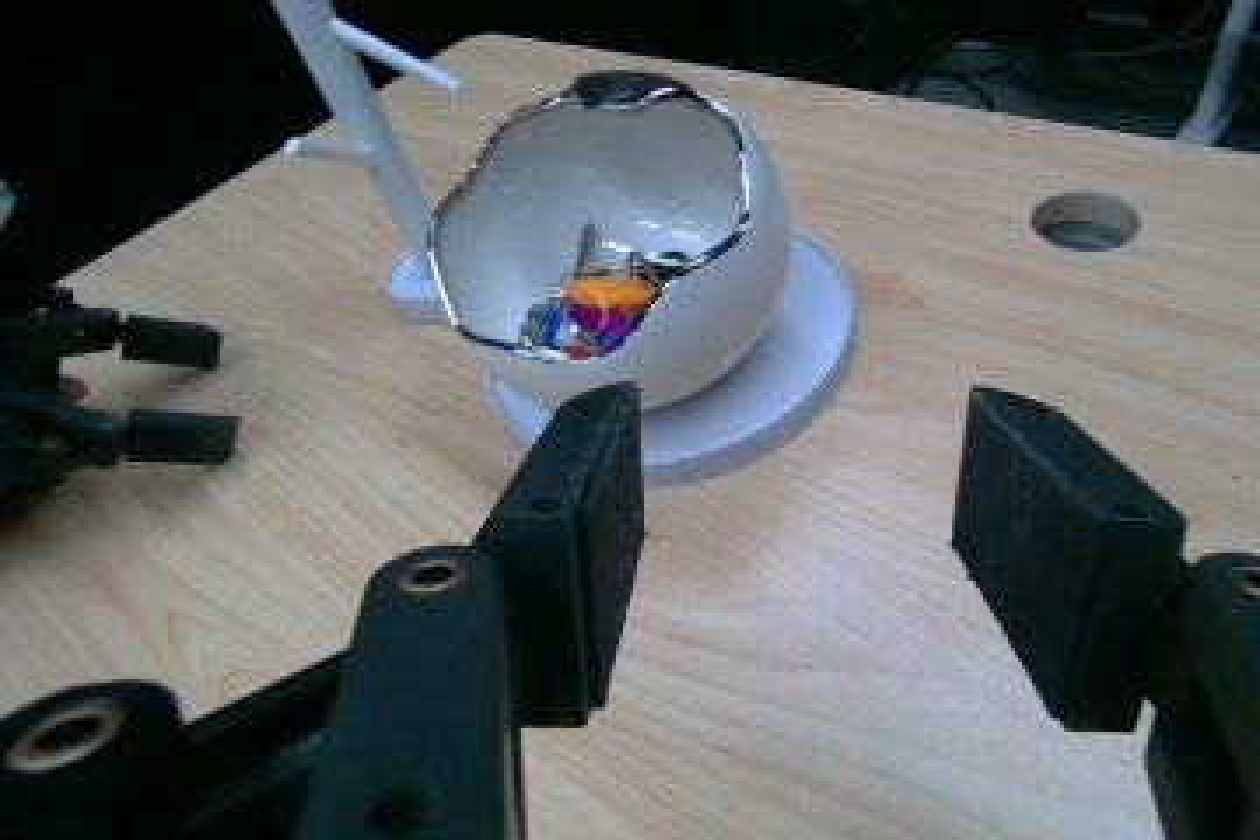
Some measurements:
From the image, the width of the bowl seen at column 610, row 222 is estimated at 5.1 inches.
